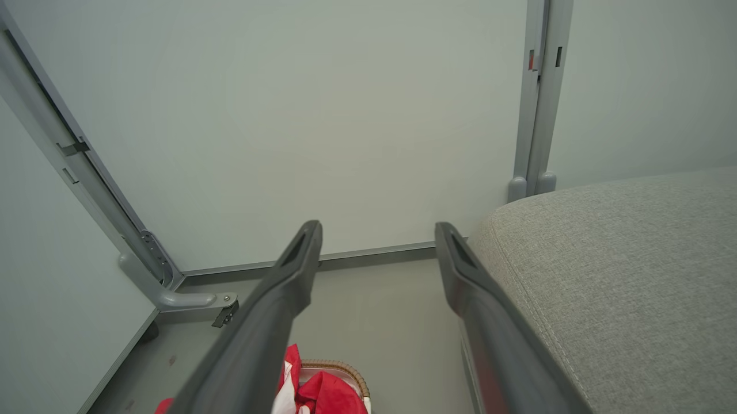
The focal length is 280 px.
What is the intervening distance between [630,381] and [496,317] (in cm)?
21.1

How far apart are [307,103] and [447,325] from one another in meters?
0.558

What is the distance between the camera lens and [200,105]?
0.575 m

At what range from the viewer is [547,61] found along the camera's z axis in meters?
0.526

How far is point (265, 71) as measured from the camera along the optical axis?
0.540m

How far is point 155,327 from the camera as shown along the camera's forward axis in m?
0.736

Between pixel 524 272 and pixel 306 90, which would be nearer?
pixel 524 272

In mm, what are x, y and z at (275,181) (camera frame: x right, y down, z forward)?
(-219, -57, 664)

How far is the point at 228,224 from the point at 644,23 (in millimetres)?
978

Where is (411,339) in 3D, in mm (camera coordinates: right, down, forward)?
(94, 288, 602)

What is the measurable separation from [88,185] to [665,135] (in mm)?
1253

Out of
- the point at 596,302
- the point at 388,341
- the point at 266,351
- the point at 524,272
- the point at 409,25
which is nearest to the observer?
the point at 266,351

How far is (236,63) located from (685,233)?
0.690m

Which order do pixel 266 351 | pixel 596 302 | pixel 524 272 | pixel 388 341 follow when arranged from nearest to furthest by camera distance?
pixel 266 351 → pixel 596 302 → pixel 524 272 → pixel 388 341

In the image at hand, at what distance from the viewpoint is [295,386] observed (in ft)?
1.320

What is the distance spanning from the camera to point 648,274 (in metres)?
0.234

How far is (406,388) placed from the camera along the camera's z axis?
0.518 meters

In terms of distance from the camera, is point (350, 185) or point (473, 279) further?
point (350, 185)

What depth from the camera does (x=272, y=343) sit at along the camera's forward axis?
69mm

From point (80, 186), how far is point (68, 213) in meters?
0.063

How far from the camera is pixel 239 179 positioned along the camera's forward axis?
2.173 feet

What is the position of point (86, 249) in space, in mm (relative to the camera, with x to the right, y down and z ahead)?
(-582, 90, 558)

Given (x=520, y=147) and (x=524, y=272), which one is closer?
(x=524, y=272)
